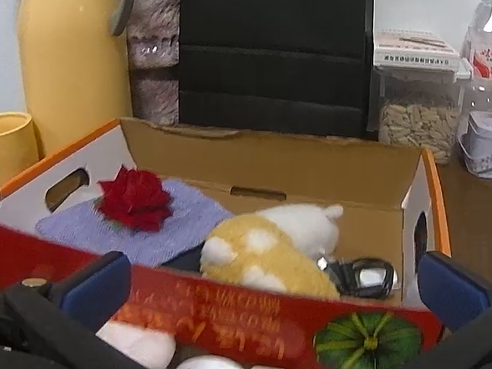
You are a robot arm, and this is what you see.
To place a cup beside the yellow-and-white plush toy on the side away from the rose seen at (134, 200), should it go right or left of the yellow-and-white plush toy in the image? right
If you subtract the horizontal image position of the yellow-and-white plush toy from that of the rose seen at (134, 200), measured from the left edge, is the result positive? no
